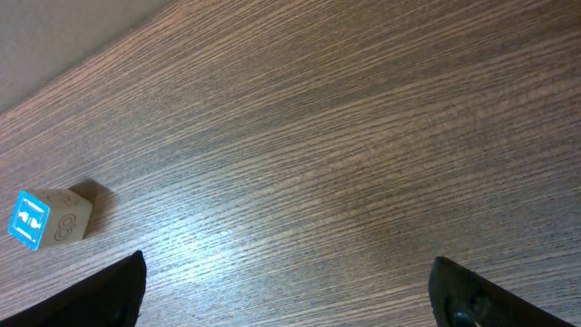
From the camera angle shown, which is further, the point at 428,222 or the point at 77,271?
the point at 77,271

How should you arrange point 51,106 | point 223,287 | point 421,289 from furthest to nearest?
point 51,106 → point 223,287 → point 421,289

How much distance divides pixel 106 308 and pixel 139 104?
15.4 centimetres

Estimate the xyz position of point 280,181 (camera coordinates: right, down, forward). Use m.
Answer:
(-0.004, 0.011, 0.169)

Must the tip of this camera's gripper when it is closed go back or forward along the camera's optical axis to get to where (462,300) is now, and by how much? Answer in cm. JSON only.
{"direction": "back", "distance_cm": 1.7}

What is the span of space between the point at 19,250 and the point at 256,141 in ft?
0.672

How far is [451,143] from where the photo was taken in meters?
0.147

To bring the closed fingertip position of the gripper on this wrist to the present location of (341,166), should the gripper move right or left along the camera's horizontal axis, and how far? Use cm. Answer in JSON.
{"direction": "right", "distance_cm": 2.9}

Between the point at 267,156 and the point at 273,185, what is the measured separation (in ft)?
0.057

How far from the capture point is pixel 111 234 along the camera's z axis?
0.650 ft

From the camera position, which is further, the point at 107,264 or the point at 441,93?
the point at 107,264

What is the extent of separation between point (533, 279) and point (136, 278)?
0.545ft

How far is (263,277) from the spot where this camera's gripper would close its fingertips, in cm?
8.1

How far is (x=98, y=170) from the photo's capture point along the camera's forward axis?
20.4 centimetres

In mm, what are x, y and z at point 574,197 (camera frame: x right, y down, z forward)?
(129, 16, 132)

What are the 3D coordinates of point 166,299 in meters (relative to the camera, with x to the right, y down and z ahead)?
(-0.076, 0.086, 0.184)

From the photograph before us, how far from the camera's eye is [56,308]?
61 millimetres

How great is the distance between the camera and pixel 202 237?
0.180m

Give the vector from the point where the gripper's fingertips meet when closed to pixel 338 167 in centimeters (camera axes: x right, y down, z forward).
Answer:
(2.8, -3.2, 6.6)

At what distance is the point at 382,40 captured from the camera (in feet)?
0.519

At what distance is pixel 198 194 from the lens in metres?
0.182

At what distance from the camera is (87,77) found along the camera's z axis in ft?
0.692

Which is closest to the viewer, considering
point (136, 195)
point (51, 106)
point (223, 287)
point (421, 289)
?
point (421, 289)

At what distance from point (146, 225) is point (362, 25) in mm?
180

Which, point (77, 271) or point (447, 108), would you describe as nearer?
point (447, 108)

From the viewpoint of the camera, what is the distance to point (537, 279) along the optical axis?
134 millimetres

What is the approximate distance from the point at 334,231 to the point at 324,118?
0.062 meters
